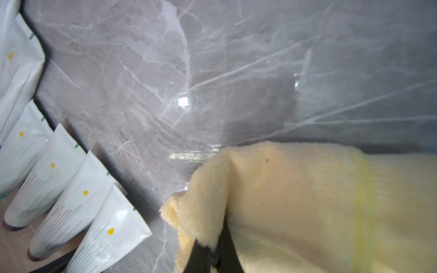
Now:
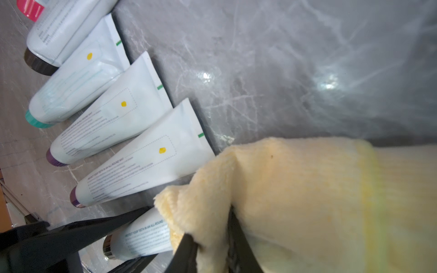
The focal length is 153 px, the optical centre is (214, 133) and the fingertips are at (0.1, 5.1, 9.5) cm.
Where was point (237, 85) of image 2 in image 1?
[122, 135]
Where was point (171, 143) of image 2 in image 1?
[90, 185]
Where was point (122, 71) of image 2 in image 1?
[48, 139]
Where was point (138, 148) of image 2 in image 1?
[67, 197]
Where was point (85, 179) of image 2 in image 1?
[34, 235]
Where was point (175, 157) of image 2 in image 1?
[97, 195]
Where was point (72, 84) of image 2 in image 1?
[13, 158]
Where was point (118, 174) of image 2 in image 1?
[58, 222]
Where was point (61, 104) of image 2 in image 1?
[8, 175]
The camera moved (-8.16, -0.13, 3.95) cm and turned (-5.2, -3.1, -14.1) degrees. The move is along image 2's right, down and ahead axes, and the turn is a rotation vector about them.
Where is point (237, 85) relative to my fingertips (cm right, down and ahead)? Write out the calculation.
In image 1: (122, 135)
Lens distortion: small
With the camera's turn undone = (122, 135) rotated by (5.2, 3.1, 14.1) degrees = (136, 100)
Shift in x = 136 - 237 = -101 px
Pixels from centre = 136 - 214 = -78 px
Depth = (focal length · move right - pixels from centre · move ahead) / shift = (153 · (-8.16) - (-78) · 3.95) / (-101) = (-1248.48 - (-308.1)) / (-101) = -940.38 / (-101) = 9.3 cm
Right of the camera ≈ 1.4 cm
Down from the camera ≈ -2.7 cm
Offset = (right, down, depth) - fingertips = (1.4, -2.7, 9.3) - (0.1, 5.1, 9.5) = (1.3, -7.8, -0.2) cm
Would closing now pinch that exact spot? no
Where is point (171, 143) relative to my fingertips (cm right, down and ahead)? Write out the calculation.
In image 1: (90, 185)
Lens distortion: small
With the camera's turn undone = (90, 185) rotated by (5.2, 3.1, 14.1) degrees = (98, 140)
Shift in x = 98 - 171 = -73 px
Pixels from centre = 98 - 214 = -116 px
Depth = (focal length · move right - pixels from centre · move ahead) / shift = (153 · (-8.16) - (-116) · 3.95) / (-73) = (-1248.48 - (-458.2)) / (-73) = -790.28 / (-73) = 10.8 cm
Right of the camera = (x - centre x) · depth / focal length = (171 - 214) · 10.8 / 153 = -3.0 cm
Down from the camera = (y - centre y) · depth / focal length = (143 - 133) · 10.8 / 153 = 0.7 cm
Offset = (right, down, depth) - fingertips = (-3.0, 0.7, 10.8) - (0.1, 5.1, 9.5) = (-3.1, -4.4, 1.3) cm
Would closing now pinch that exact spot? no
